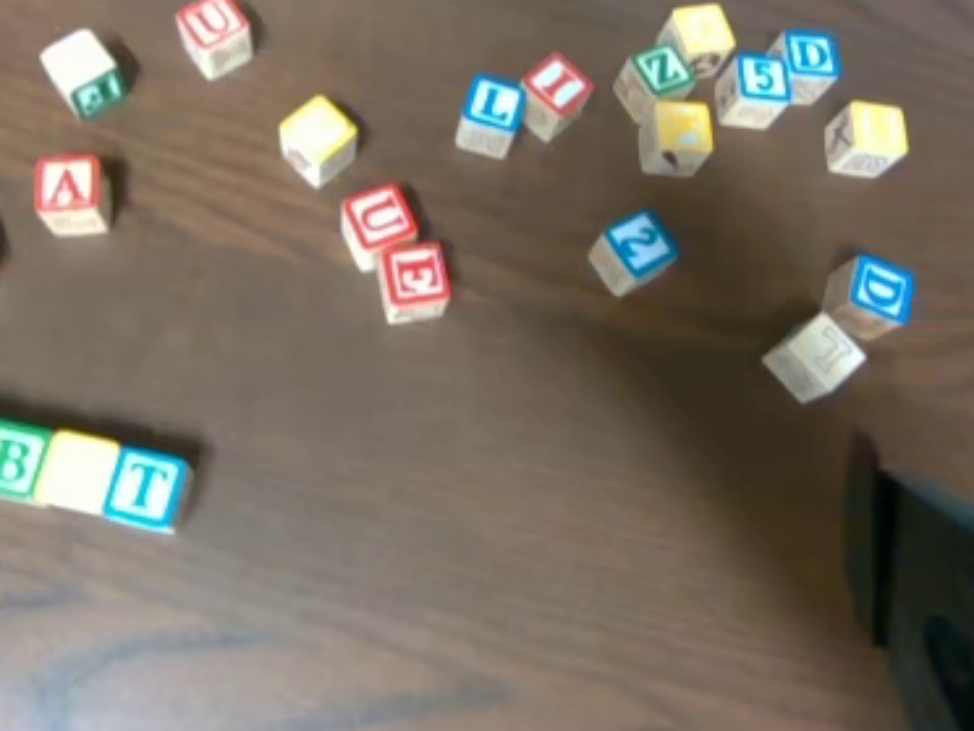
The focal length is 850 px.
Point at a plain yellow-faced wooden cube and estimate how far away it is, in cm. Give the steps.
Location: (79, 465)
Endpoints: (69, 506), (87, 435)
Size in pixels = sqrt((87 - 69)**2 + (506 - 435)**2) = 73 px
Physical size ~ 3.1 cm
Distance from the camera = focal length * physical size / size in pixels = 850 * 3.1 / 73 = 36.1 cm
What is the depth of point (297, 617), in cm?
38.6
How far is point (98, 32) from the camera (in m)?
0.493
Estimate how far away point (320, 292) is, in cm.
44.5
